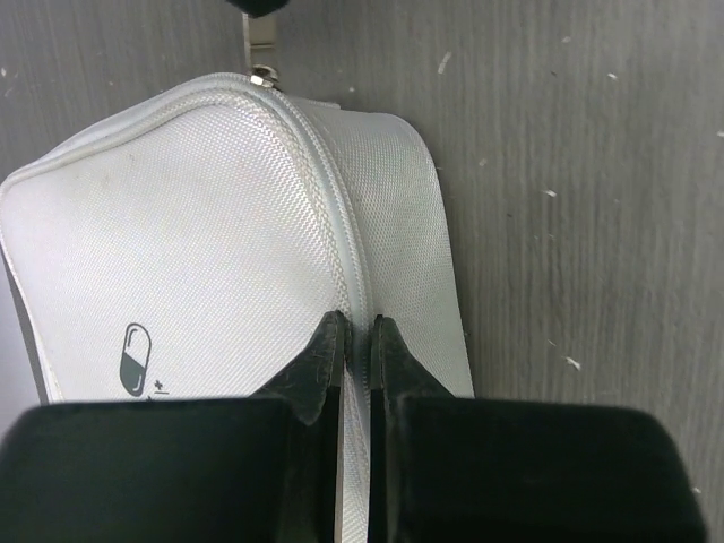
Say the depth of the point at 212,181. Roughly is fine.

Around 6 in.

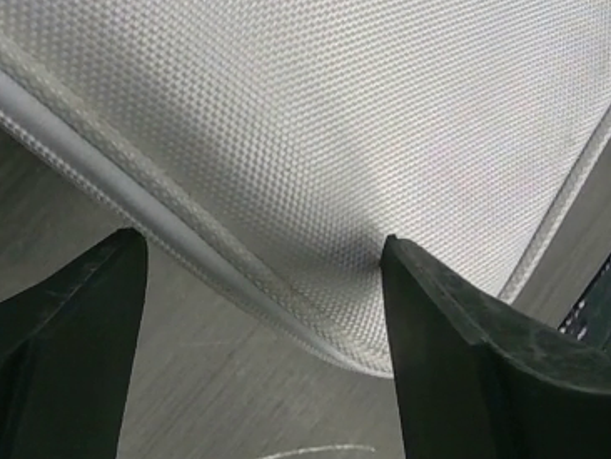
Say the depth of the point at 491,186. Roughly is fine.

Around 7 in.

